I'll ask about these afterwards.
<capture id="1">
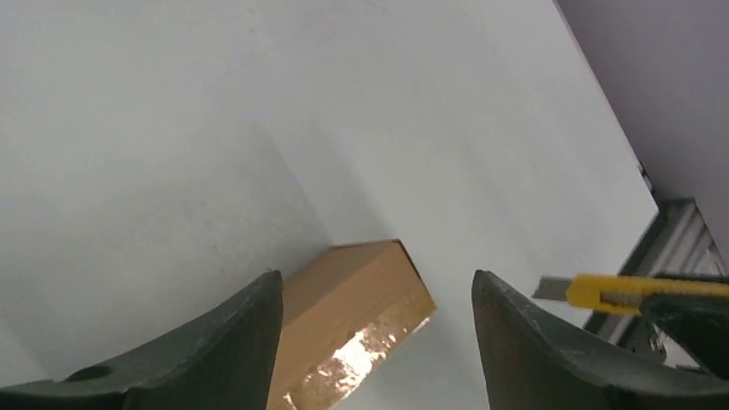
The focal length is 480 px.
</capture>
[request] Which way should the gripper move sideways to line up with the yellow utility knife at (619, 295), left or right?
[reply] Right
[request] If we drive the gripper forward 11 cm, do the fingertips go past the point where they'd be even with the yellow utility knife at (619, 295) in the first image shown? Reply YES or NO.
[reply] YES
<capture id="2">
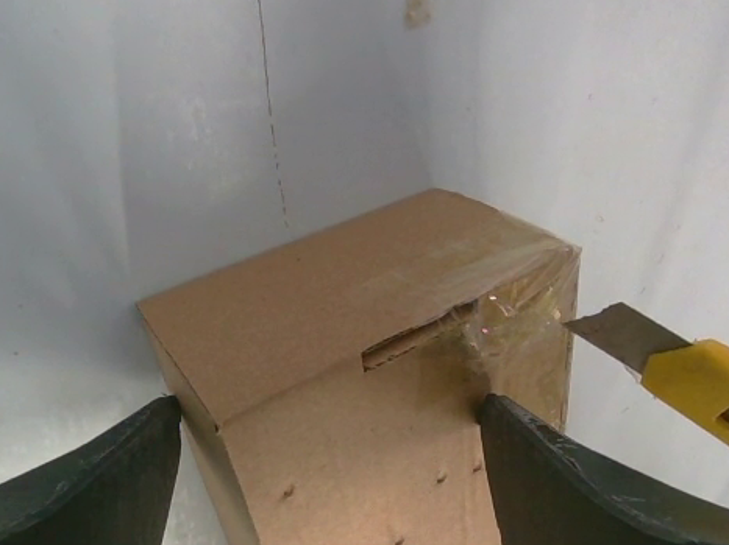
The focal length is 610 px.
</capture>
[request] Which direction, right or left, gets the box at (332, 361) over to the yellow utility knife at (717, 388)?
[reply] Right
